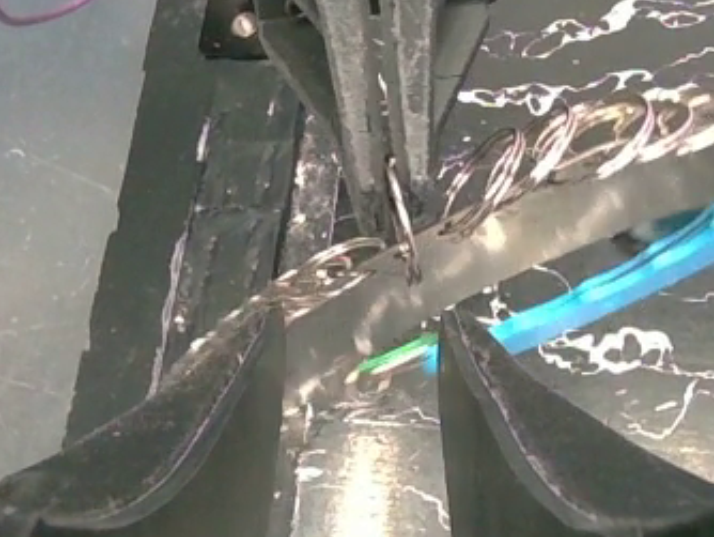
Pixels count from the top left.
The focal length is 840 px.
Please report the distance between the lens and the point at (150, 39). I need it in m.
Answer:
about 0.611 meters
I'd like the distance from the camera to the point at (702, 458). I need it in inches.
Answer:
about 17.4 inches
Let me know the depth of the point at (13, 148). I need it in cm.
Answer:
about 60.9 centimeters
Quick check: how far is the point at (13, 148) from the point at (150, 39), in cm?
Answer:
about 12.7 centimeters
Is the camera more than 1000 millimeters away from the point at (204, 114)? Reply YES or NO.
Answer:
NO
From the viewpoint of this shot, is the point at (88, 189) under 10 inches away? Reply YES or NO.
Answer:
NO
